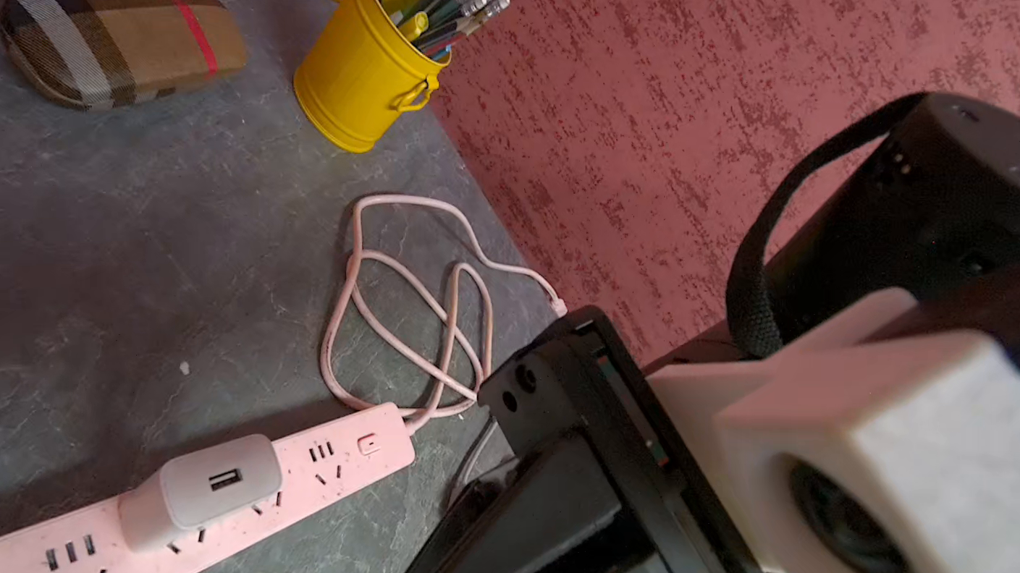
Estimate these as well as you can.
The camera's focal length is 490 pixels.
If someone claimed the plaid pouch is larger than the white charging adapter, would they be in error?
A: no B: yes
A
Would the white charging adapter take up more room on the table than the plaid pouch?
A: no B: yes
A
